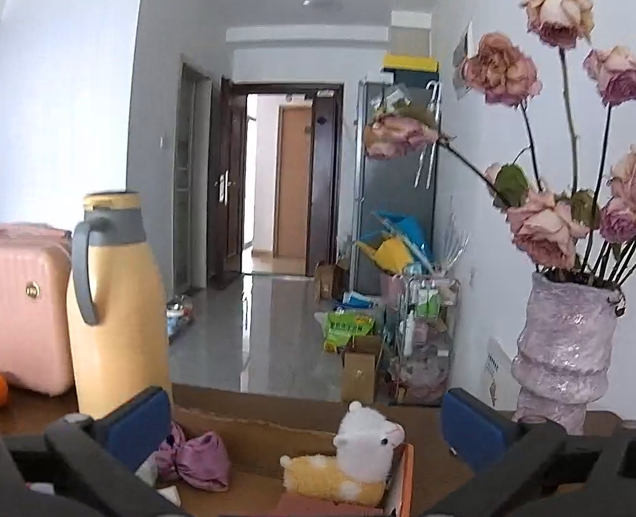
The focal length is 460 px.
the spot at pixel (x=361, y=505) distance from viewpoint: 0.40 meters.
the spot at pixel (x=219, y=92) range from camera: 4.20 meters.
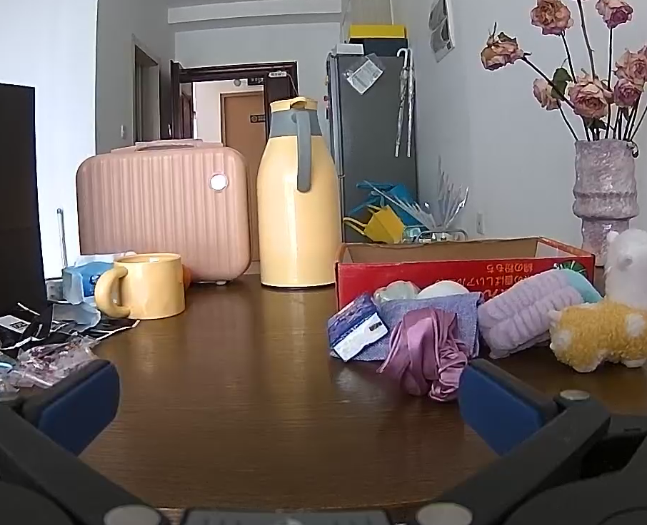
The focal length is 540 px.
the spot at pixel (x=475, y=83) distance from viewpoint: 2.24 meters.
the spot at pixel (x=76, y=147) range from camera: 2.89 meters.
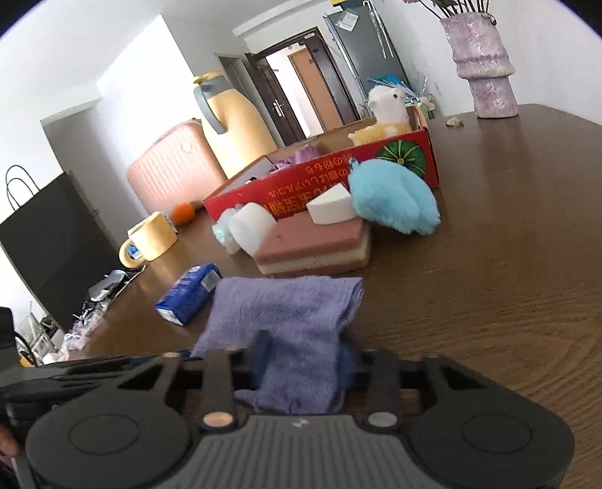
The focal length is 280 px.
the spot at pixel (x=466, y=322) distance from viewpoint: 0.14 meters.
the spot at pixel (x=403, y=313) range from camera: 0.17 meters.
